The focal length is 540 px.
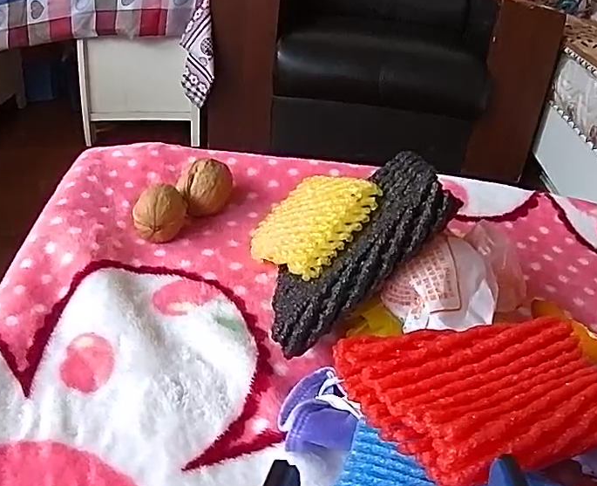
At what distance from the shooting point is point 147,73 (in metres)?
1.445

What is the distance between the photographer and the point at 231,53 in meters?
1.337

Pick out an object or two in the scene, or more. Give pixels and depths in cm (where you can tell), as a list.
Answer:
- yellow foam net (318, 217)
- white wrapper (444, 291): 20.6 cm
- black foam net (362, 265)
- red foam net (492, 396)

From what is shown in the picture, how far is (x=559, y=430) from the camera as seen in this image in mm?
127

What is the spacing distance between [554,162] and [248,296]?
1.248m

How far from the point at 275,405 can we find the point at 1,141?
72.00 inches

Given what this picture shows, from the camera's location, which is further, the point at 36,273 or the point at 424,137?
the point at 424,137

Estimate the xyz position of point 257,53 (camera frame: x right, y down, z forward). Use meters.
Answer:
(-0.118, -0.489, 1.329)

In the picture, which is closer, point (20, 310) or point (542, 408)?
point (542, 408)

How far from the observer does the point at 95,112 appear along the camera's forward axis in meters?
1.549

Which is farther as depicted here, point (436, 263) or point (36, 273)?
point (36, 273)

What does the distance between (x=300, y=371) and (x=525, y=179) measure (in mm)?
1406

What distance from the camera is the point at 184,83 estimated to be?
1.389m

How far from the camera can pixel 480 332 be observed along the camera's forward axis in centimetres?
17.2

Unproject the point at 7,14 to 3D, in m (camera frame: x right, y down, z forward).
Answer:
(-0.867, -0.690, 1.303)

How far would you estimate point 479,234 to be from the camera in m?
0.229

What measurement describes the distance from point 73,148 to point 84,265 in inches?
58.26

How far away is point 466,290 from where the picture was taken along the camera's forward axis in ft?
0.696
